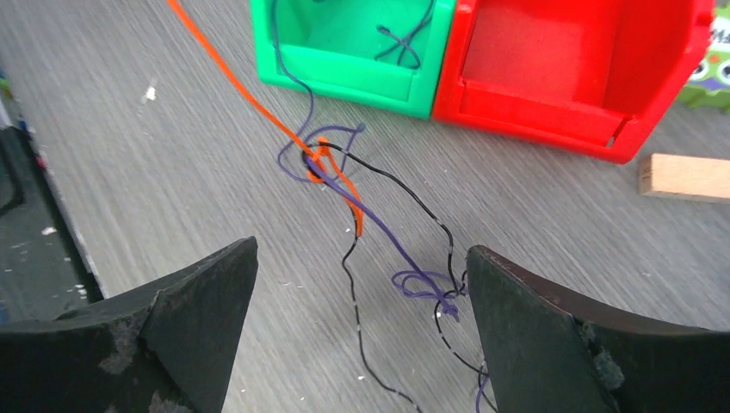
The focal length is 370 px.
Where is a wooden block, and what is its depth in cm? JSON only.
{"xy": [690, 178], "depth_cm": 22.5}
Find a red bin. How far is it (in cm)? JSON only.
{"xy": [566, 70], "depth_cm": 26.1}
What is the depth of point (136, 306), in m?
0.080
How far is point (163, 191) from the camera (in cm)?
27.8
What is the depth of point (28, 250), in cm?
27.7
